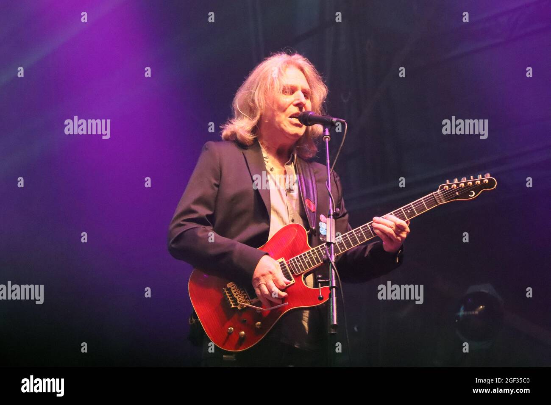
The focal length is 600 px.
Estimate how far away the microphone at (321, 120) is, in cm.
304.3
